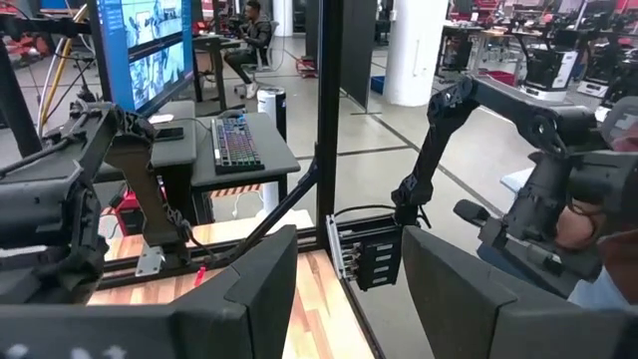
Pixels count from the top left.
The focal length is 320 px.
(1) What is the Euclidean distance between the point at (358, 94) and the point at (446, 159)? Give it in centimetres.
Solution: 173.0
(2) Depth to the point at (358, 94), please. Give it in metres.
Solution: 4.331
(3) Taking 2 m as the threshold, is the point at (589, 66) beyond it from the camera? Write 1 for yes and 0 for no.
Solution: 1
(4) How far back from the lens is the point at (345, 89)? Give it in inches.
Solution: 181.3
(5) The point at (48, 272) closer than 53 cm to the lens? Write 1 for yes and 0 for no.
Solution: 1
